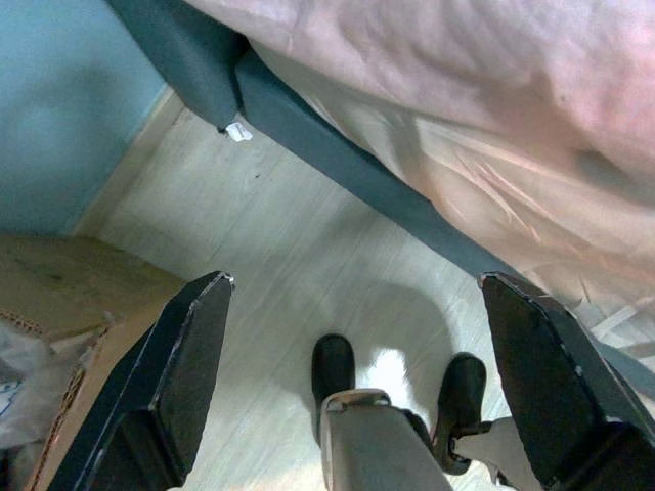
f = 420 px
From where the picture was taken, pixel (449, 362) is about 67.0 centimetres away.
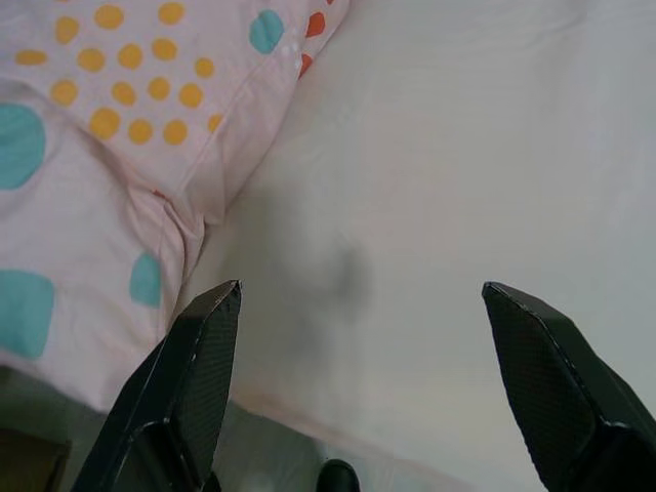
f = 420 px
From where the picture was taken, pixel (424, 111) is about 29.7 centimetres away.
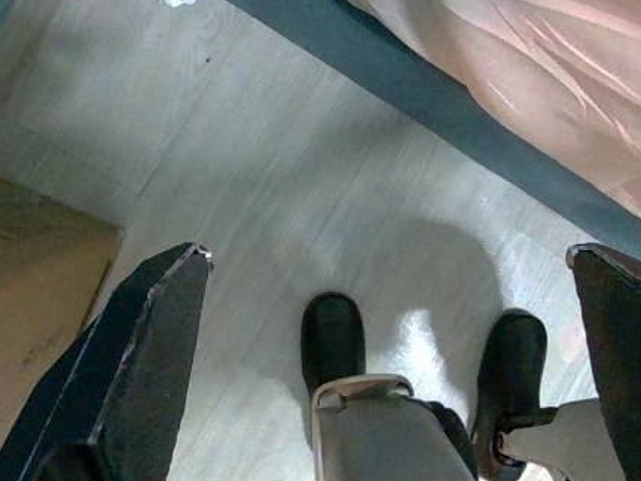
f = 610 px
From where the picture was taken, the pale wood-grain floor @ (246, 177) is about 63.1 centimetres away.
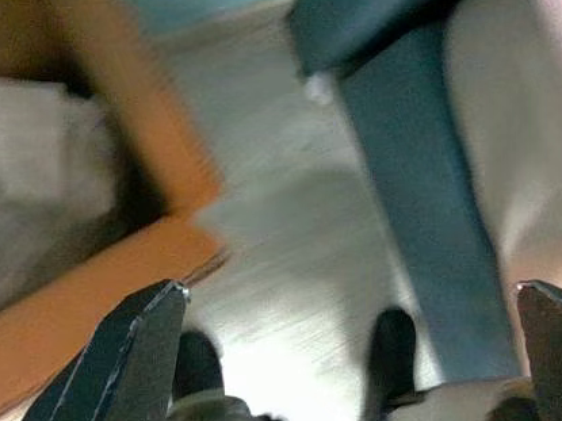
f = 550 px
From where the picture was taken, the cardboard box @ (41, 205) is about 44.9 centimetres away.
